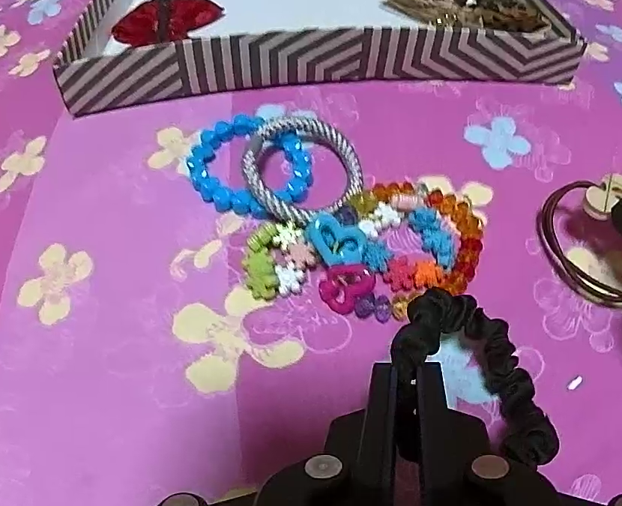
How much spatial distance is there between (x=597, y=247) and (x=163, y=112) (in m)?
0.239

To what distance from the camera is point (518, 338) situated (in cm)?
16.2

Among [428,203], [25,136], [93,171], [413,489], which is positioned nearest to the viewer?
[413,489]

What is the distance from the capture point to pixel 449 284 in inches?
6.72

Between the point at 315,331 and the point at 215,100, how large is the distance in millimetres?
152

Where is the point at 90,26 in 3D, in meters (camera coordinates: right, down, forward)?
(-0.161, -0.152, 0.267)

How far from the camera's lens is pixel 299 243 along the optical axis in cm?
18.1

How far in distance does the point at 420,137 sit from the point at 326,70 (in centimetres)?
6.8

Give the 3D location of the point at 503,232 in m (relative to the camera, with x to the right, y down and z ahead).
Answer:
(0.085, -0.009, 0.191)

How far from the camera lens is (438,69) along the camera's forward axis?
0.250 meters

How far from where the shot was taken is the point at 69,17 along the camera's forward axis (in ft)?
1.119

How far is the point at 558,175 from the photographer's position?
0.695 ft

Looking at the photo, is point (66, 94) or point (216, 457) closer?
point (216, 457)

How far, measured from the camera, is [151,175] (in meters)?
0.218

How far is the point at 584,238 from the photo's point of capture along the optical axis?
188 mm

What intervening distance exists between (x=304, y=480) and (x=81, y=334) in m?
0.133

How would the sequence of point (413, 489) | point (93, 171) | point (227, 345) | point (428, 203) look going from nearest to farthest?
point (413, 489)
point (227, 345)
point (428, 203)
point (93, 171)

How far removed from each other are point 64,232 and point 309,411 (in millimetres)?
144

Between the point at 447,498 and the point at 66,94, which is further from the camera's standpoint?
the point at 66,94

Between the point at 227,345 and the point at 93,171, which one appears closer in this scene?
the point at 227,345

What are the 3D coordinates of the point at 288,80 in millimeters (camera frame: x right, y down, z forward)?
(-16, -97, 249)

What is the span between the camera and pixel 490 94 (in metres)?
0.252

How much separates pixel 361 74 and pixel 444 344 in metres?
0.164
